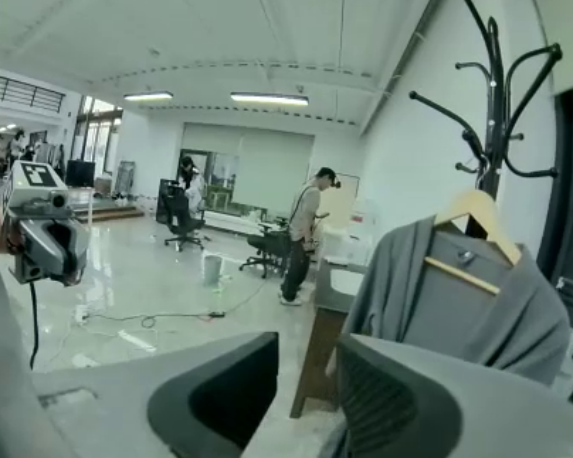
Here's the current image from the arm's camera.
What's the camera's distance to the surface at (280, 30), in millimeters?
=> About 1901 millimeters.
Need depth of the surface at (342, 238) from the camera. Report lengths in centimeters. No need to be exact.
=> About 223 centimeters.
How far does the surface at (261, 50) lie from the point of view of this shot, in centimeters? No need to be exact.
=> About 235 centimeters.
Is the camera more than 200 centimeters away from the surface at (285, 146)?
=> Yes.
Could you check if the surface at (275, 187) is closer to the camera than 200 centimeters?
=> No.
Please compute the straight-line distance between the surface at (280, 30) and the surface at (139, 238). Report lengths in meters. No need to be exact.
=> About 3.68 meters.
